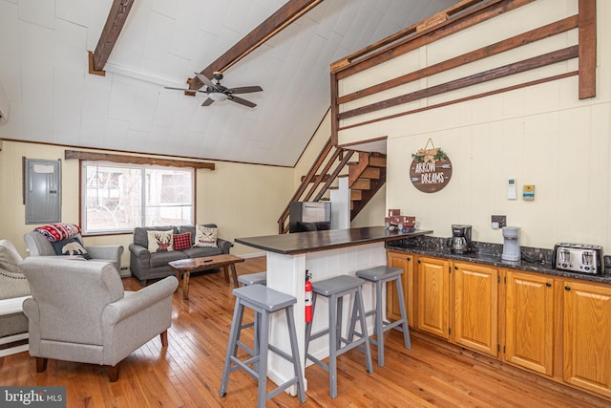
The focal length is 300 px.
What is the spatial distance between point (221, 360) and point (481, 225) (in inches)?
106

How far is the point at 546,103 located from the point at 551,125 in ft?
0.63

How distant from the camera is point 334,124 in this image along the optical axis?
4.25 m

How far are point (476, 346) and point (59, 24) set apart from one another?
5.72 meters

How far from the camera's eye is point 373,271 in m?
2.82

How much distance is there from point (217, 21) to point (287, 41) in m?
1.21

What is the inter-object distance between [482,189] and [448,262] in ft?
2.53

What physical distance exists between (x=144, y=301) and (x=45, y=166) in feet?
13.2

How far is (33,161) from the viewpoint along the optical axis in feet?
15.7

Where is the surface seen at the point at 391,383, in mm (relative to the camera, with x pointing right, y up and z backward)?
(670, -1391, -2338)

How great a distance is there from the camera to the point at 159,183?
6.14 metres

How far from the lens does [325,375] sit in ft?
7.99

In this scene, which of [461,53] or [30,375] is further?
[461,53]

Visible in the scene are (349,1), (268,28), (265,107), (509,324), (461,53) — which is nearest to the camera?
(509,324)

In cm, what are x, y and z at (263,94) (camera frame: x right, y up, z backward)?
(-80, 208, -570)

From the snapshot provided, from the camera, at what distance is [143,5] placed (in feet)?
12.2

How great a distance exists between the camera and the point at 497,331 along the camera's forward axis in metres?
2.50

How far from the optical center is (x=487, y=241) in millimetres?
2826

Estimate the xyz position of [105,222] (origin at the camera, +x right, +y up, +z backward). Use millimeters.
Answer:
(-3667, -333, -5531)

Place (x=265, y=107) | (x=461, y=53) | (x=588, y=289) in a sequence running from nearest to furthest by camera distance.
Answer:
(x=588, y=289) < (x=461, y=53) < (x=265, y=107)

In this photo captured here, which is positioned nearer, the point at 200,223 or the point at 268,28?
the point at 268,28

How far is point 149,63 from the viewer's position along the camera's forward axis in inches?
173
